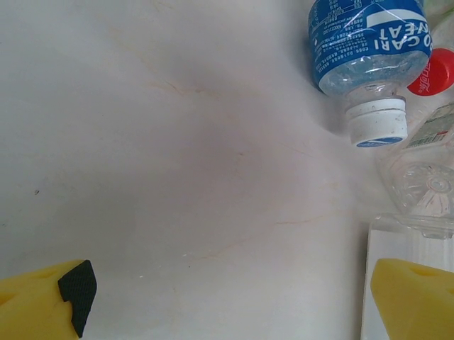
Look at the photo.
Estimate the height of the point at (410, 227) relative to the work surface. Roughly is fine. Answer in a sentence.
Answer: Its height is 3 centimeters.
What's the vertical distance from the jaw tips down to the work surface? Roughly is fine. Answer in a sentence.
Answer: The tips are 5 centimeters up.
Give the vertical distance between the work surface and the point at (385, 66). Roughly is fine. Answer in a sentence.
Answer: Its height is 5 centimeters.
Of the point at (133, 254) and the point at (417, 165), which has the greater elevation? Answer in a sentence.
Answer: The point at (417, 165) is higher.
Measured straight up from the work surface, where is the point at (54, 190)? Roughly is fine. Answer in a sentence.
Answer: Its height is 0 centimeters.
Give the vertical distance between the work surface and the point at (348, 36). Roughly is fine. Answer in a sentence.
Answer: Its height is 4 centimeters.
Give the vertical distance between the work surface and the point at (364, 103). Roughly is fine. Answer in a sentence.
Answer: It's 3 centimeters up.
